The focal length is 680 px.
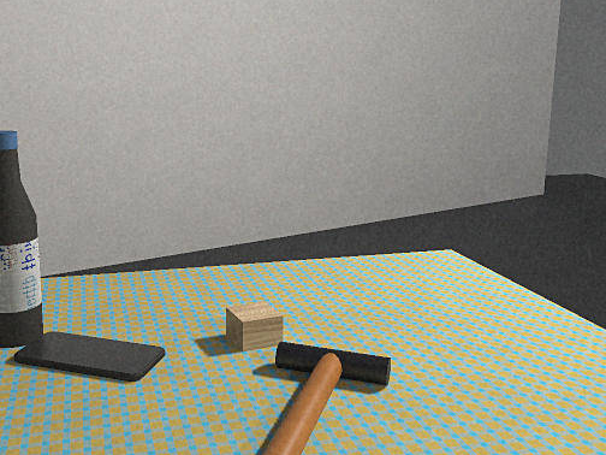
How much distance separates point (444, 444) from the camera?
58.0cm

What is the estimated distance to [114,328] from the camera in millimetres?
786

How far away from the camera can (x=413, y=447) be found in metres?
0.574

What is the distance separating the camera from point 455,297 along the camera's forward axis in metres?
0.923

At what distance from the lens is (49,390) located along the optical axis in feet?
2.088

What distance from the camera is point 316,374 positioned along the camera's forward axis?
0.635 m

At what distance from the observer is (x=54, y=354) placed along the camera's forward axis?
2.274 ft

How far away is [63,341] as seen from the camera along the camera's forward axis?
2.380 ft

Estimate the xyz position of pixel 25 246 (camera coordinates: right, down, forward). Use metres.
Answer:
(-0.296, 0.021, 0.709)

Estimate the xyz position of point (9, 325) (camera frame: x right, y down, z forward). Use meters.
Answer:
(-0.316, 0.106, 0.717)

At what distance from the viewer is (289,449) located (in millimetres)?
519
